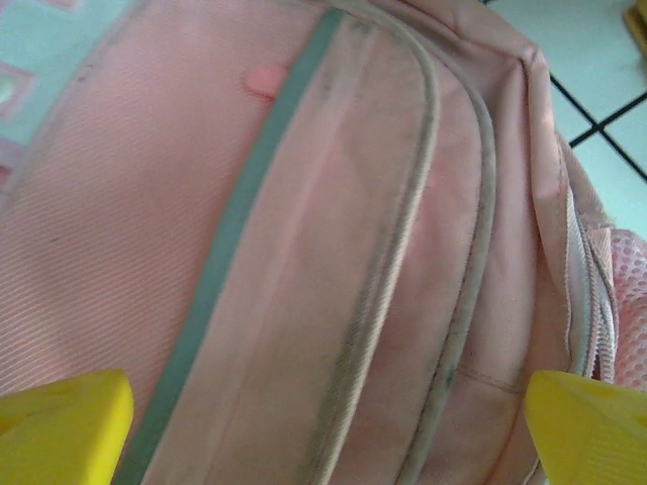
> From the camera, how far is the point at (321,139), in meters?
~0.135 m
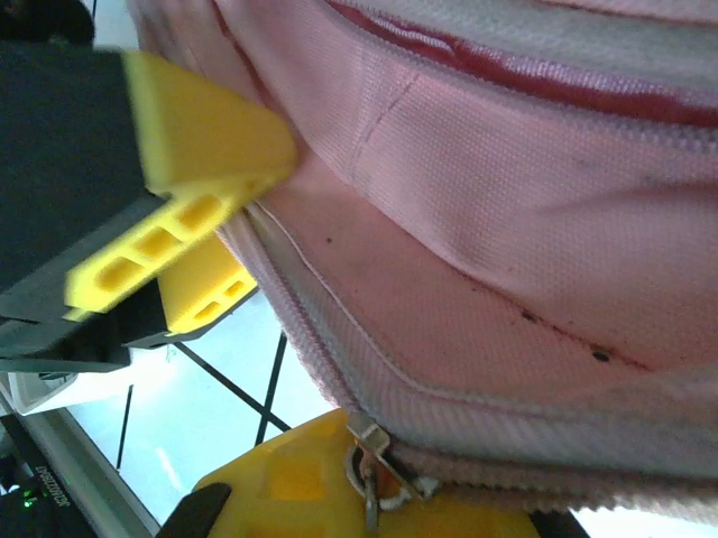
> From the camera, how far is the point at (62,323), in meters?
~0.098 m
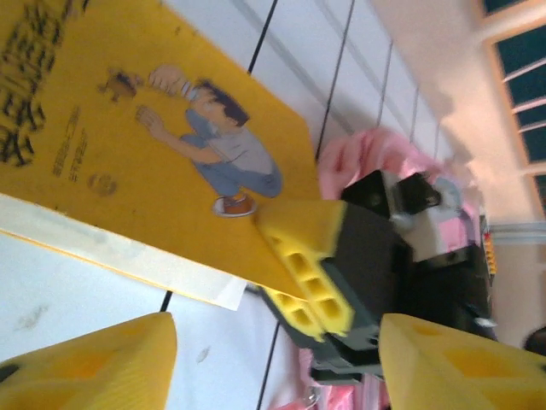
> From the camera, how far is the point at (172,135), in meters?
~0.139 m
